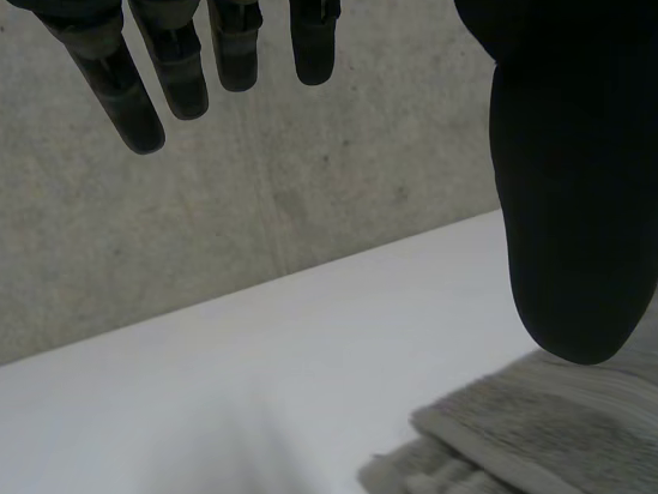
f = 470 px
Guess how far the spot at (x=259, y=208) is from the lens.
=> around 66.9 centimetres
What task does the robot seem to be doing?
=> Handling or folding a towel
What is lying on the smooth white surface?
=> Grey folded cloth
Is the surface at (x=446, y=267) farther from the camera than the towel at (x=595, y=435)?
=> yes
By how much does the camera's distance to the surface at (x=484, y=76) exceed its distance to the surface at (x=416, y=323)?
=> around 30.5 centimetres
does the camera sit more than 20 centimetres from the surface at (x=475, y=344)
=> yes
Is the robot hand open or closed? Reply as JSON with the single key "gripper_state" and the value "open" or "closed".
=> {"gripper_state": "open"}
